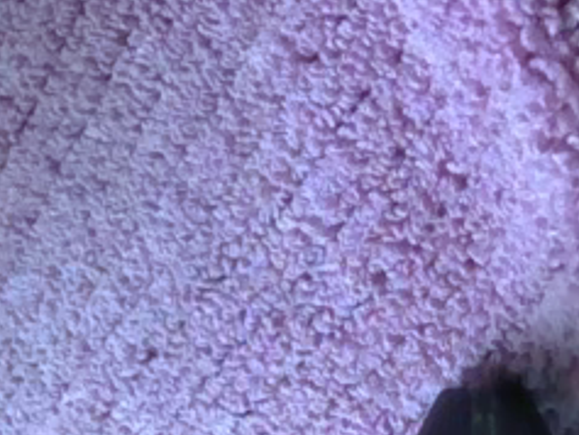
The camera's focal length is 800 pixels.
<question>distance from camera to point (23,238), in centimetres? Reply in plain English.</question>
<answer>The range from the camera to point (23,238) is 13.1 centimetres.</answer>
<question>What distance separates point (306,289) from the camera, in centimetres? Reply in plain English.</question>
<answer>Relative to the camera, point (306,289) sits at a depth of 10.2 centimetres.</answer>
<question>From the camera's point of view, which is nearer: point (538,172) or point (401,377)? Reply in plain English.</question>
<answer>Measured from the camera, the closer of point (538,172) and point (401,377) is point (538,172).</answer>
